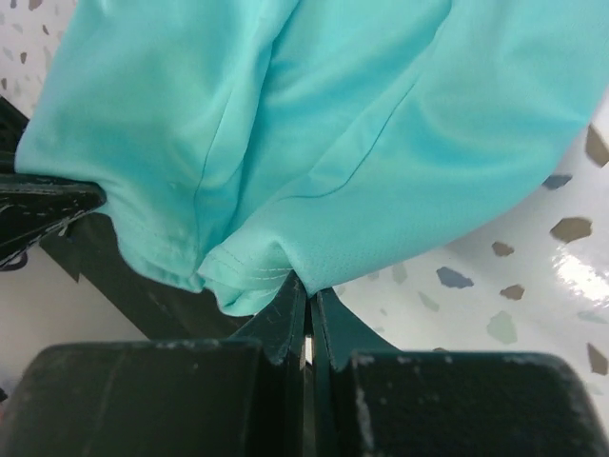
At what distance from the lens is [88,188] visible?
6.74 inches

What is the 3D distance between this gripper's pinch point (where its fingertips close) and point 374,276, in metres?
0.090

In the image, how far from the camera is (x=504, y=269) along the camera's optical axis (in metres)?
0.193

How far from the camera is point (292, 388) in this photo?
0.049m

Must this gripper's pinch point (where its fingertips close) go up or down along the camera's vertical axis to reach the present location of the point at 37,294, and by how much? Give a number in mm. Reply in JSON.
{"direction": "down", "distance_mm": 54}

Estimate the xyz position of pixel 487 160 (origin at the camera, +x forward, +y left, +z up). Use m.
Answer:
(0.160, -0.075, 0.032)

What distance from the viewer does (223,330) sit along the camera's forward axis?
0.306 meters

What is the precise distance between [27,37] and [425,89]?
13.66 inches

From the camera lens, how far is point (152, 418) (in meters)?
0.030

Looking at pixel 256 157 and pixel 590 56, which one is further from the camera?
pixel 256 157

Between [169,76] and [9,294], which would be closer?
[169,76]

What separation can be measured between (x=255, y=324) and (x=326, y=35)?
161mm

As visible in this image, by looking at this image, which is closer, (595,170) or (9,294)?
(595,170)

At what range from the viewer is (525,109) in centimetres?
15.6

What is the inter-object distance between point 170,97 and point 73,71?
0.044m

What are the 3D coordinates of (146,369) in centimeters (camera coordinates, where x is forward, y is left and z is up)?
(3.2, 1.4, -1.2)

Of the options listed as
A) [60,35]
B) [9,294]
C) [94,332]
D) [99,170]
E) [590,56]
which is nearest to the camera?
[590,56]

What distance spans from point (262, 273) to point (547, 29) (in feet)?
0.492

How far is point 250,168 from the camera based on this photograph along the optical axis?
0.733 ft

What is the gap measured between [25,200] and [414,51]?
0.185 meters

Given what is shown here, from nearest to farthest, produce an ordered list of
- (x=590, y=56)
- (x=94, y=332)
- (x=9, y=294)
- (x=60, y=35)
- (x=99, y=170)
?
1. (x=590, y=56)
2. (x=99, y=170)
3. (x=60, y=35)
4. (x=94, y=332)
5. (x=9, y=294)

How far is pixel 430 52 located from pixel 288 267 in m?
0.112

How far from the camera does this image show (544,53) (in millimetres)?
150

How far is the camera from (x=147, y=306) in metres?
0.343

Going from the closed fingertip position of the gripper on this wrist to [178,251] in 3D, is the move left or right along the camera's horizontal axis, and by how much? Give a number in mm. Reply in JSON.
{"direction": "left", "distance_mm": 67}

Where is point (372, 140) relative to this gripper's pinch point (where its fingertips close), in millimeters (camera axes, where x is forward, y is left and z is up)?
(27, -30, 62)

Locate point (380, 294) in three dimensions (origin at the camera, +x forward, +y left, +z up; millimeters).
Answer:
(232, -42, -37)
